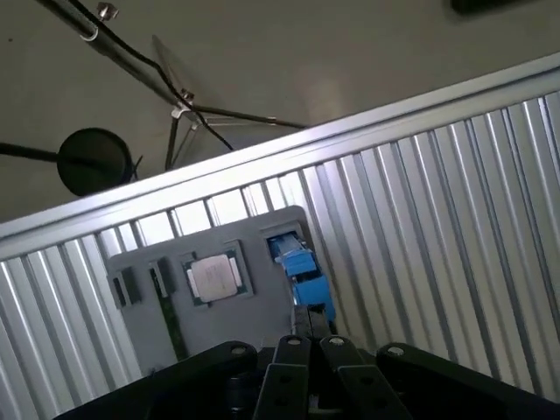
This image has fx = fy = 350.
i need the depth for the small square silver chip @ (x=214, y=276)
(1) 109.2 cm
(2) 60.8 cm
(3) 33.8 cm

3

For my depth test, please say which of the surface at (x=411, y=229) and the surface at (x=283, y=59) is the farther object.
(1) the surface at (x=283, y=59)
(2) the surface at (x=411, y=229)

1

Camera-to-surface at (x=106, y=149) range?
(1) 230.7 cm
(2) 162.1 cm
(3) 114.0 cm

3

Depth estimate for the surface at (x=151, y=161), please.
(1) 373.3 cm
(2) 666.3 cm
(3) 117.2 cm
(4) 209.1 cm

3

